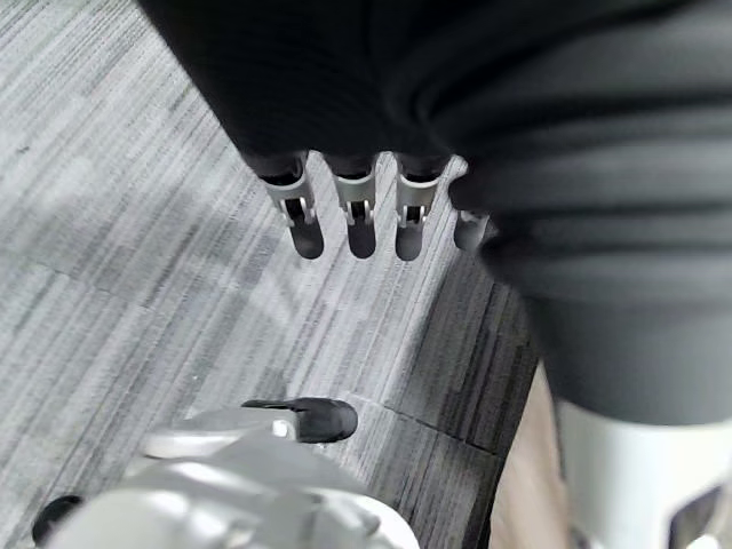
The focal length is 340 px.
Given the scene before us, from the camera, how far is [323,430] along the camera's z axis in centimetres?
51.4

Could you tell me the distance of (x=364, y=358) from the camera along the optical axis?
0.582 meters

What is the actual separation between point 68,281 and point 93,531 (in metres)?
0.505

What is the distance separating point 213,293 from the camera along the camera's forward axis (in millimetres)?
552

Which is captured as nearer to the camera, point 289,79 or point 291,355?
point 289,79

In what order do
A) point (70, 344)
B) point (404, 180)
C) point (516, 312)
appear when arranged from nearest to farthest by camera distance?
point (404, 180) < point (70, 344) < point (516, 312)

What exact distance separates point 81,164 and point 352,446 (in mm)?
623

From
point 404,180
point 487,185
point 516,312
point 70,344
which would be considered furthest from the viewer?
point 516,312

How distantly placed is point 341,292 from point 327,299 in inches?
1.04

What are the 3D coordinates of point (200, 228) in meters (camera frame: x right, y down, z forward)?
(-0.288, -0.094, 0.569)

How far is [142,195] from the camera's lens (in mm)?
560

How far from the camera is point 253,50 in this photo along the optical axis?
6.0 cm

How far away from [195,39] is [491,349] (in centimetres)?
64.1

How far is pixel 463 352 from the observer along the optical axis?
2.032ft

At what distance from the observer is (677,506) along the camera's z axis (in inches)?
2.40

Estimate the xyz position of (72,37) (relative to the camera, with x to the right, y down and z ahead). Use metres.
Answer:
(-0.524, -0.428, 0.587)

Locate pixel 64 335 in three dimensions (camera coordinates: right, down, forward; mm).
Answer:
(-449, 73, 499)

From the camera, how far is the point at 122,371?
50.6cm

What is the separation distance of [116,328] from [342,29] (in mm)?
606

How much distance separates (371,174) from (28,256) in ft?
2.067

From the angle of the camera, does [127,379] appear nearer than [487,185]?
No

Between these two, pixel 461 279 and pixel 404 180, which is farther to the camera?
pixel 461 279

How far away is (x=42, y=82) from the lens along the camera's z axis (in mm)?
561
